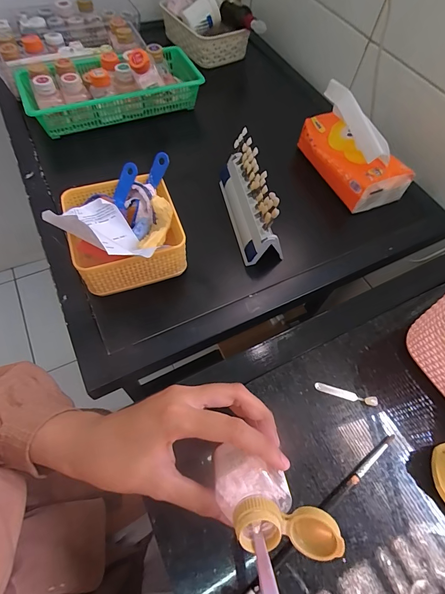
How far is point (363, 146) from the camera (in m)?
0.475
